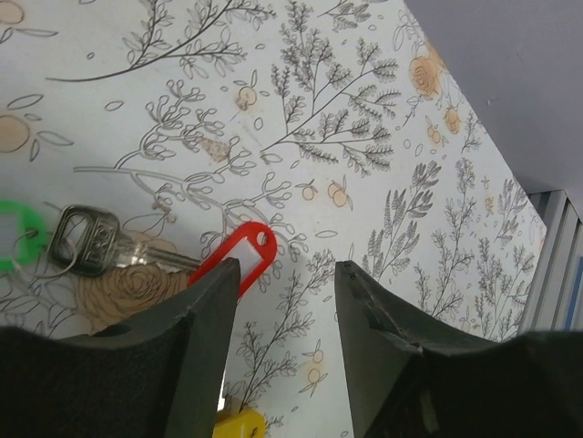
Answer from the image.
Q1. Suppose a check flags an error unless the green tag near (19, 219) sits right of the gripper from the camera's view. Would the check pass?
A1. No

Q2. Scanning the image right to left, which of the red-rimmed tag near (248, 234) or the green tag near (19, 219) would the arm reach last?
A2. The green tag

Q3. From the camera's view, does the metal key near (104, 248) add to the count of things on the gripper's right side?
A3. No

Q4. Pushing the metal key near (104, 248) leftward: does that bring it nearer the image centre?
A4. No

